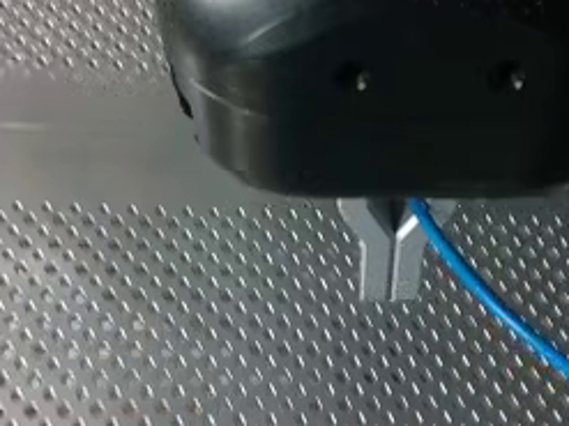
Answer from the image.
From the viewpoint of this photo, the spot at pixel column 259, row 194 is 21.8 inches away.
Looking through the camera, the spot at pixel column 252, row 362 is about 18.8 inches away.
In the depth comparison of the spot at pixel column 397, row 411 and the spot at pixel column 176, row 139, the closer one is the spot at pixel column 397, row 411.
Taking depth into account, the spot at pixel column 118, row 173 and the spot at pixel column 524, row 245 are 12.7 inches apart.
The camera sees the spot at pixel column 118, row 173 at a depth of 21.7 inches.
